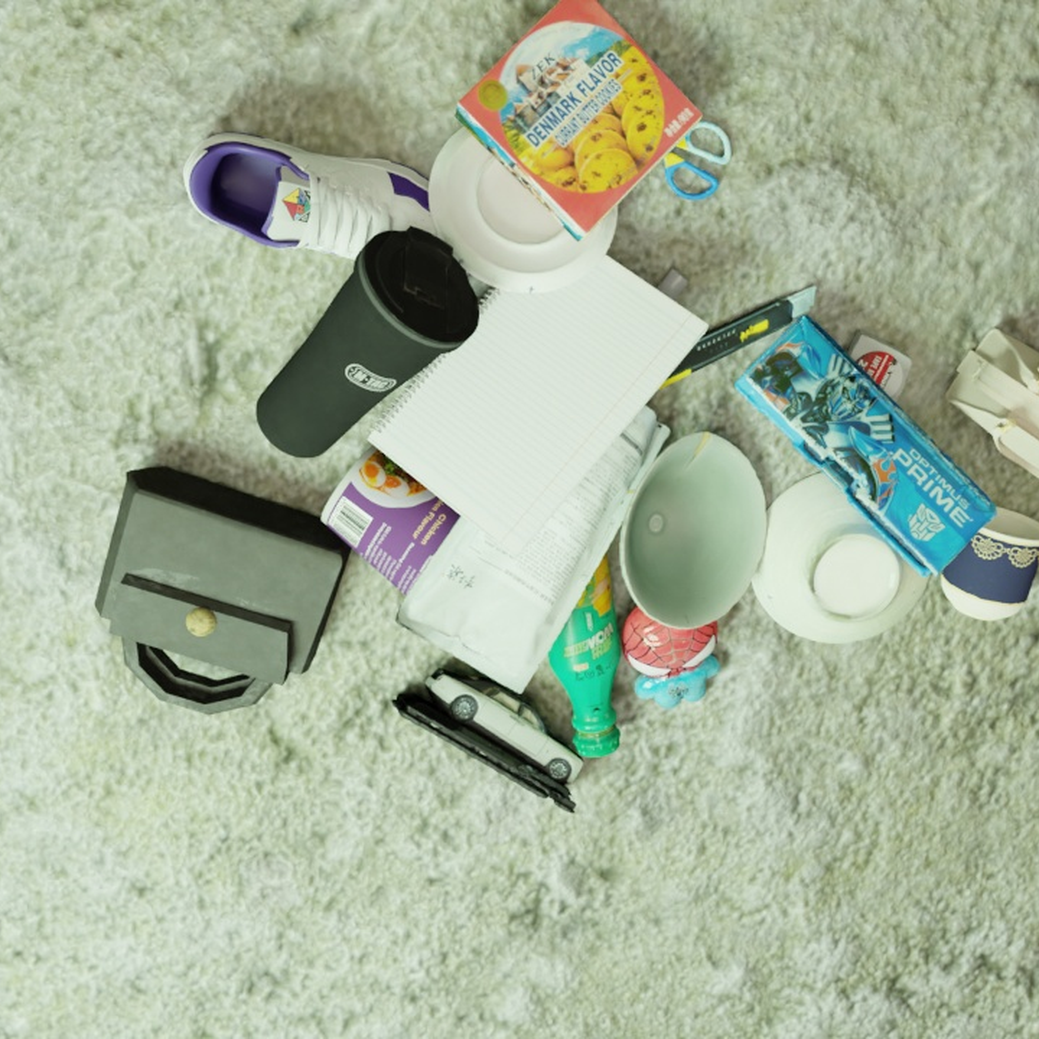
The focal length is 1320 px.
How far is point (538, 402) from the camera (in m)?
1.088
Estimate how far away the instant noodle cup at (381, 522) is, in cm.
116.0
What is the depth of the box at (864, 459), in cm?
114.6
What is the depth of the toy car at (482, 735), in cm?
125.1
